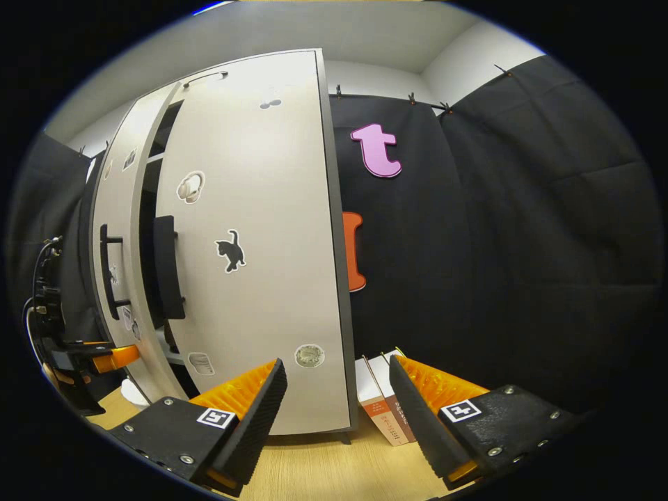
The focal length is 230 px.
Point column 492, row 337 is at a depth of 68.5cm.
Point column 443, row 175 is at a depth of 84.0cm.
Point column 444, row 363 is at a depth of 79.0cm.
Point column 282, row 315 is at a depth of 28.8cm.
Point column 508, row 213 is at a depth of 65.5cm.
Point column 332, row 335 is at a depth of 30.8cm.
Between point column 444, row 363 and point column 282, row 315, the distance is 89.4cm.
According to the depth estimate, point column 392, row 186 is 82.1cm from the camera.
